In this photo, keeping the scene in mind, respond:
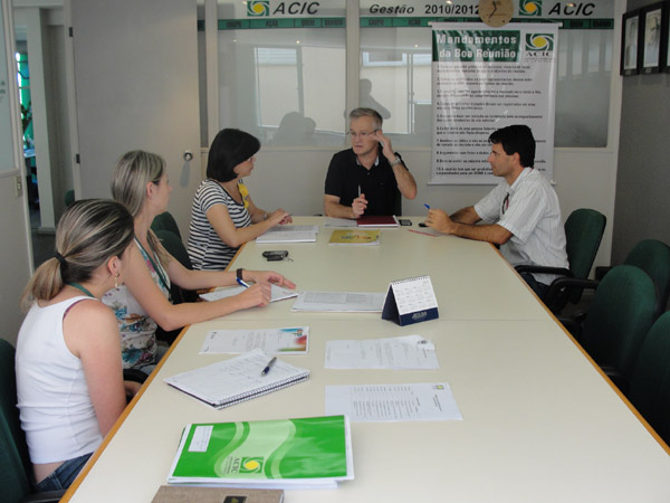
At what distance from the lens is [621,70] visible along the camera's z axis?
5051 millimetres

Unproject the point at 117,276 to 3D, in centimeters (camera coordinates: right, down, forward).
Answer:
(-60, 7, 186)

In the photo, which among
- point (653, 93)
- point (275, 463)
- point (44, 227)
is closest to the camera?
point (275, 463)

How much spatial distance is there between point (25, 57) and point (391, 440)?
11.9 meters

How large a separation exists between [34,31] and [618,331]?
7.40 m

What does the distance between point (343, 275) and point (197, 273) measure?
0.60m

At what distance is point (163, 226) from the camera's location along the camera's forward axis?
343cm

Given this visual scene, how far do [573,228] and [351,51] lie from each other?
2316mm

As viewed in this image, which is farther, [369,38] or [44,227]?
[44,227]

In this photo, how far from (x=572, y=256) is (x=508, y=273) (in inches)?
38.7

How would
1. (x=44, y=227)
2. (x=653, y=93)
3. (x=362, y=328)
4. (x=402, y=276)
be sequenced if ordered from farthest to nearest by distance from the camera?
(x=44, y=227) → (x=653, y=93) → (x=402, y=276) → (x=362, y=328)

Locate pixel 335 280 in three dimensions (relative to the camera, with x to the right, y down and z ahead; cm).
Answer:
(0, 12, 273)

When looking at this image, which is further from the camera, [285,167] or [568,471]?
[285,167]

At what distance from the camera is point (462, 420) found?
1.52 m

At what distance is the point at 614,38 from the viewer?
5082mm

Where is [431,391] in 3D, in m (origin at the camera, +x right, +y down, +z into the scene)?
(0.24, 0.35, 1.66)

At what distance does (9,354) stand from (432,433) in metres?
1.08

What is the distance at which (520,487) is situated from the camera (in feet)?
4.14

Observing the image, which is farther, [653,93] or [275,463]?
[653,93]

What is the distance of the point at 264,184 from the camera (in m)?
5.37

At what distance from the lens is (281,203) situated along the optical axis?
5.40 metres

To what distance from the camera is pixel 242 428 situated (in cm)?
141

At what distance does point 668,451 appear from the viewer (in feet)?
4.56
